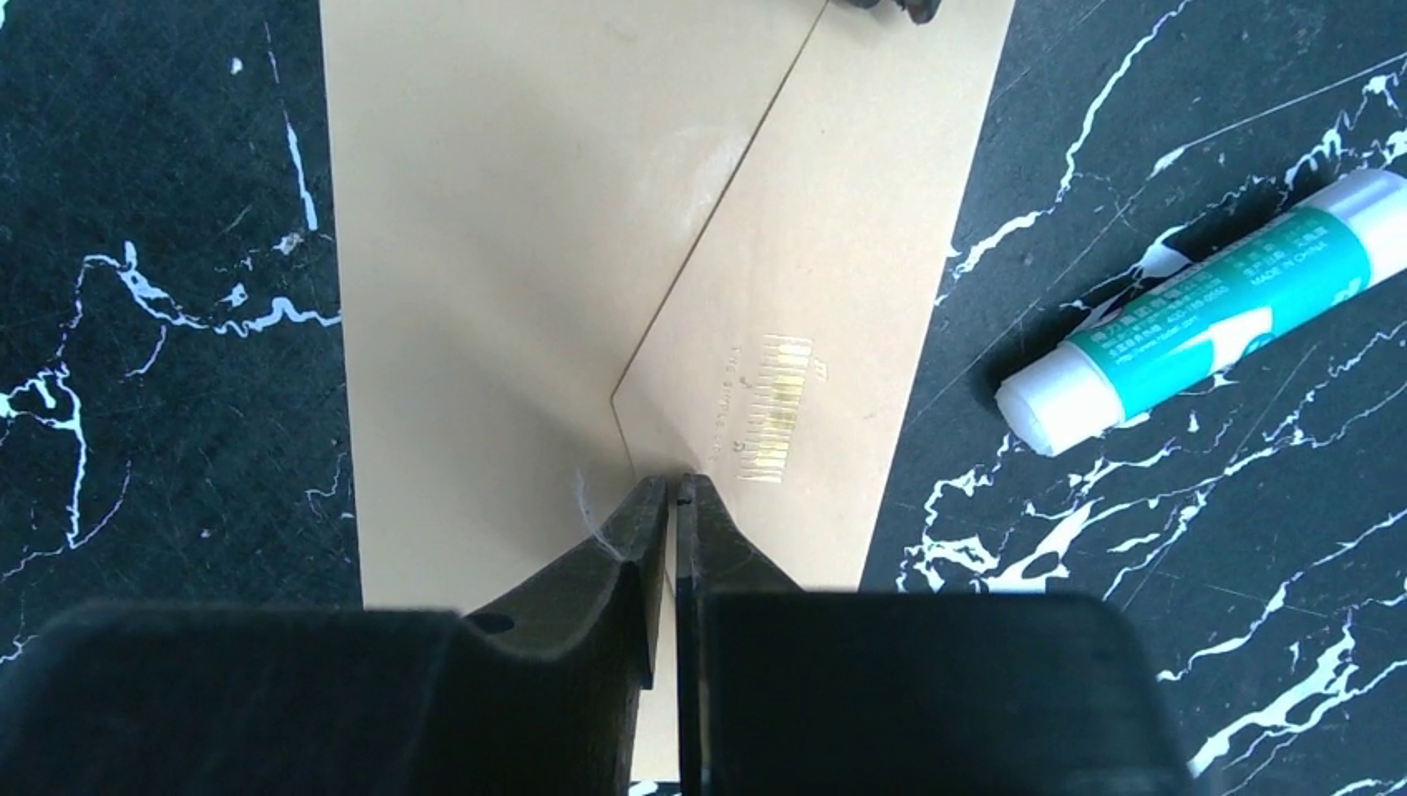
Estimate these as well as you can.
Prompt: Teleop here, how wide is the white cap at (1057, 402) so I can set the jaws (cm)?
Response: About 1.8 cm.

